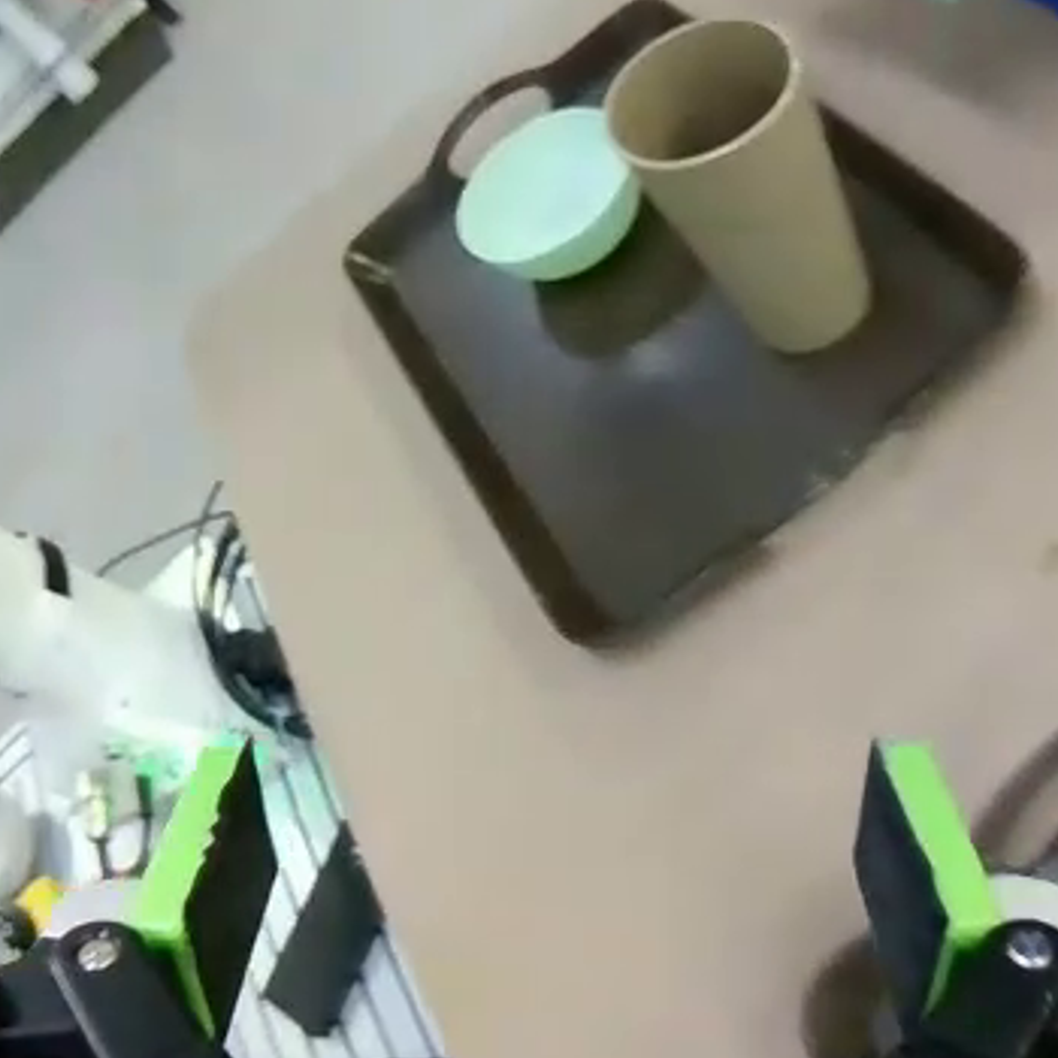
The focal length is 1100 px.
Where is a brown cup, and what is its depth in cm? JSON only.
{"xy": [711, 113], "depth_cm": 49.1}
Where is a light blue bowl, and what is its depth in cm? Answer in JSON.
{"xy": [551, 197], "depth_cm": 63.0}
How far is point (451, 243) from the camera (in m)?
0.72
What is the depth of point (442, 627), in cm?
58.5
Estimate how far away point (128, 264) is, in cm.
273.5
